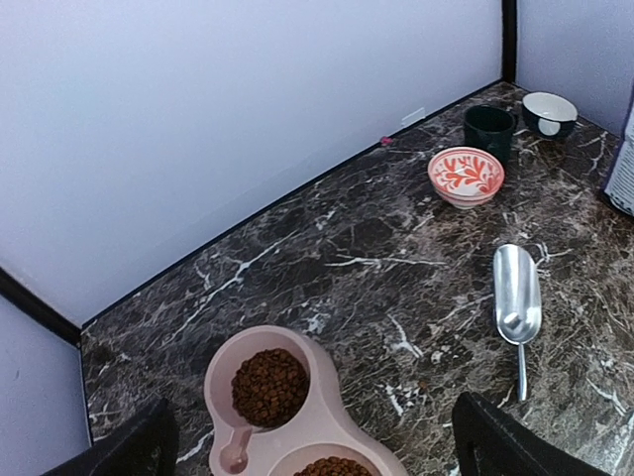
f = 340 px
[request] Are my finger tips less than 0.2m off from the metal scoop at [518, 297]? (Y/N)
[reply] N.
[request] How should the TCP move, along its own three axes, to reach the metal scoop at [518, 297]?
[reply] Right 0.232m / down 0.106m / forward 0.213m.
